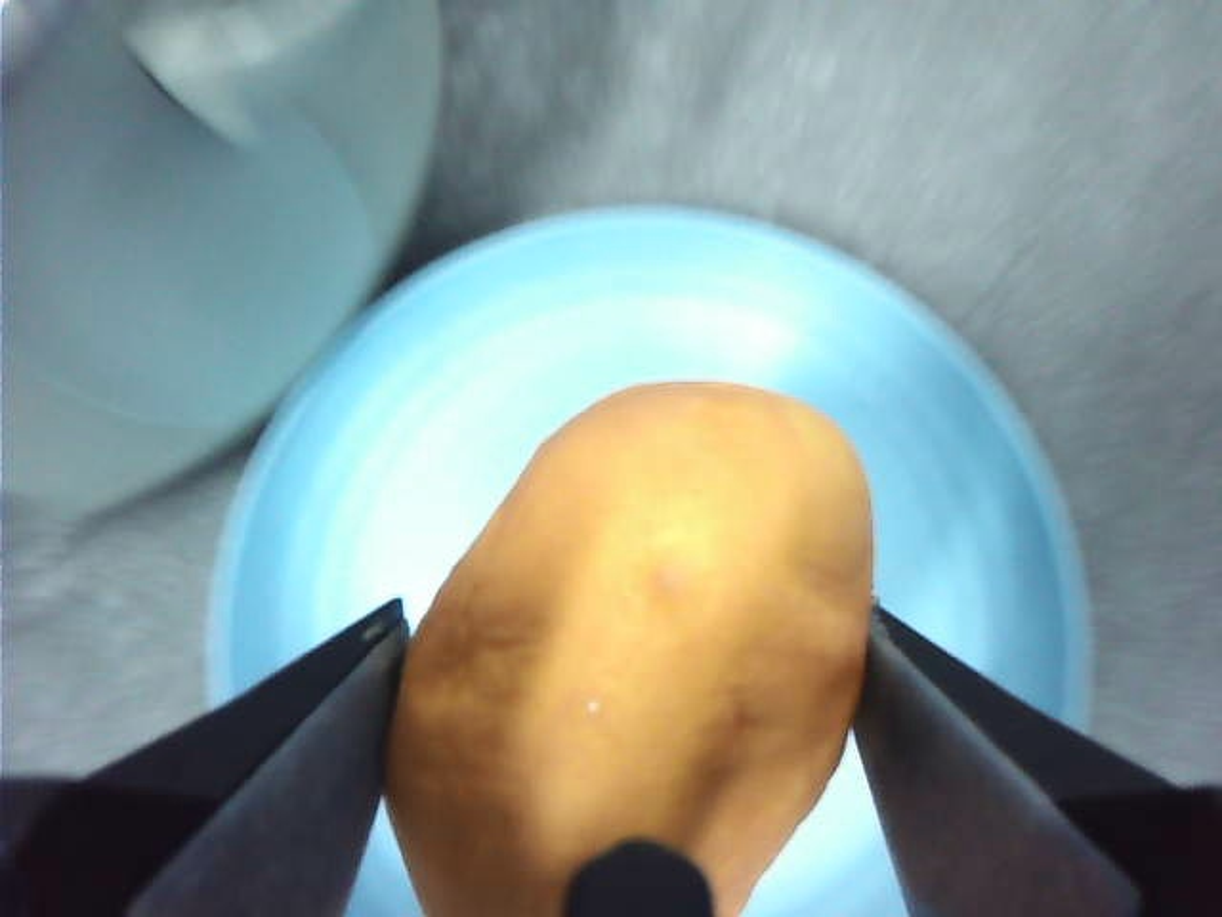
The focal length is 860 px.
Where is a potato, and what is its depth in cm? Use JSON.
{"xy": [638, 660], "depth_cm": 8.9}
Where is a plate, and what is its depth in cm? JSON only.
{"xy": [953, 478], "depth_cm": 21.5}
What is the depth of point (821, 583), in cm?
10.4
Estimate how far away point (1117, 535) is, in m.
0.219
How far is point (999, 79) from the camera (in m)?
0.248
